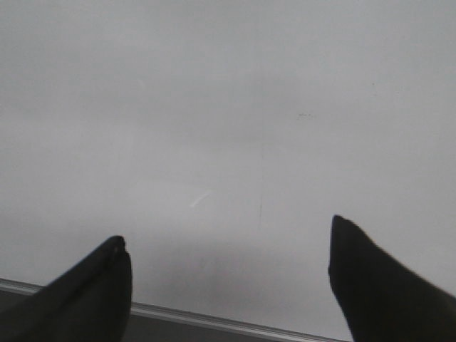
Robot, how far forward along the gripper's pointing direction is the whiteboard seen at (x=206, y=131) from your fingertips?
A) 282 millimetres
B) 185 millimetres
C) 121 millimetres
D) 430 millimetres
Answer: B
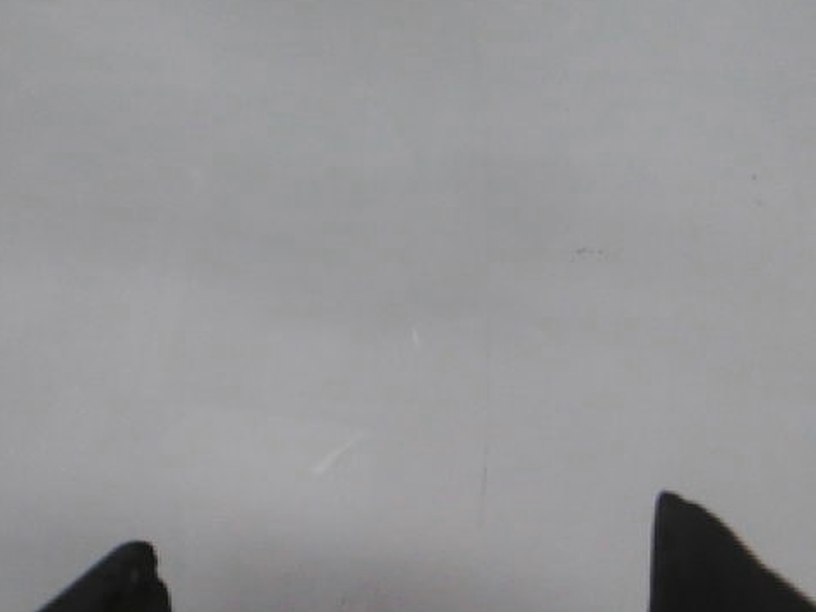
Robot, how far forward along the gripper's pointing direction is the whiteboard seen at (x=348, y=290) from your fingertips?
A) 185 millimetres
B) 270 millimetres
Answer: A
